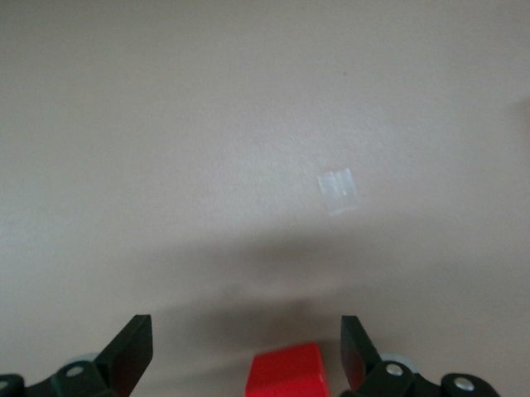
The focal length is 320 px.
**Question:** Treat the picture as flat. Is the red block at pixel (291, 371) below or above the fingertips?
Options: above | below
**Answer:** below

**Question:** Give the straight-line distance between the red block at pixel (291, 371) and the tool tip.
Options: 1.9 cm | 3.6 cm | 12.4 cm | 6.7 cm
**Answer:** 6.7 cm

